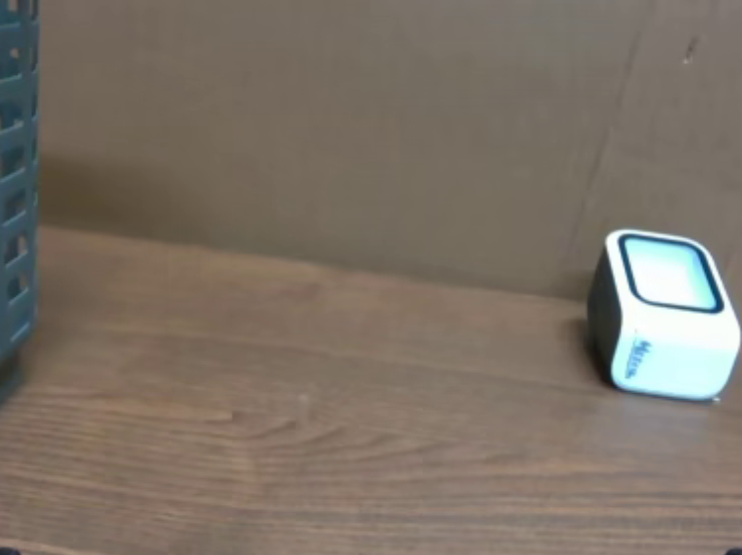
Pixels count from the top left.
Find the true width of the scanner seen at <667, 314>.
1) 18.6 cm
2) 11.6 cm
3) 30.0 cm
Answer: 2
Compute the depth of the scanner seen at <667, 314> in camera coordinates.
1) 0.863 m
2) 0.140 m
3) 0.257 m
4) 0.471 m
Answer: 4
